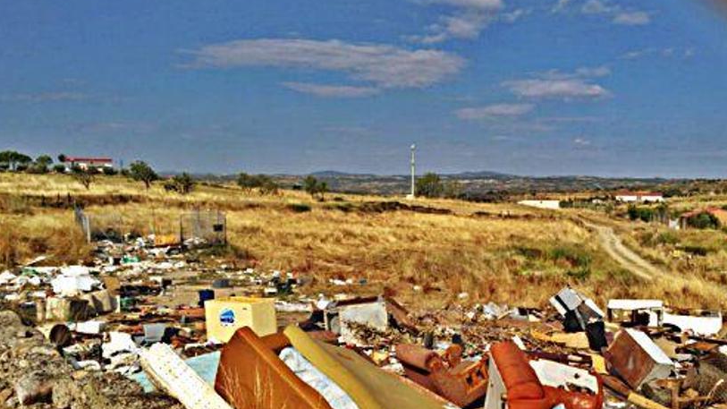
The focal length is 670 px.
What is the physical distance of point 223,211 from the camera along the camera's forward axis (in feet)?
114

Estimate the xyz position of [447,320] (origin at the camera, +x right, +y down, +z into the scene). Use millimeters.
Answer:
(1356, 1876, 10846)

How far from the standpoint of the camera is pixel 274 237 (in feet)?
81.9

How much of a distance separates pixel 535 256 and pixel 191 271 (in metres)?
12.1

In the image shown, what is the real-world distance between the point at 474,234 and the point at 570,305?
2218cm

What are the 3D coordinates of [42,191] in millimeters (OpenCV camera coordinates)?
(-20056, -836, 42058)

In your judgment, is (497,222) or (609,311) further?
(497,222)

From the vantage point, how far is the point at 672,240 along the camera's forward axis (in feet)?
107

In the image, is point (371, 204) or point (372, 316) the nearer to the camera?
point (372, 316)

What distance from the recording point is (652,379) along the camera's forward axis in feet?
22.5

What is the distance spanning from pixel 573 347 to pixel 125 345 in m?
5.67

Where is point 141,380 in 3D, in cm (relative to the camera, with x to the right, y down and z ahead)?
(-177, 140, 535)

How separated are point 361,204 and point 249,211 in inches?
529

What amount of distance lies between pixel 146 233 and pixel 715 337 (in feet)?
61.0

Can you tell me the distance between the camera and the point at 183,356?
7162 millimetres

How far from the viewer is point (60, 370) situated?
215 inches

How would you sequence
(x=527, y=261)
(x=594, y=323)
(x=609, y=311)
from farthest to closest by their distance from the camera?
(x=527, y=261)
(x=609, y=311)
(x=594, y=323)

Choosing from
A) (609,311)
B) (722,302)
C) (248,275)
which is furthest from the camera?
(248,275)

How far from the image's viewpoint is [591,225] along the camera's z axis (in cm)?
4528

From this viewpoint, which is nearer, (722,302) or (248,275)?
(722,302)

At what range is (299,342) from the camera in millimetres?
4602

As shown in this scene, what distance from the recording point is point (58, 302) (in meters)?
9.91

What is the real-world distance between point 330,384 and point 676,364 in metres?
5.57
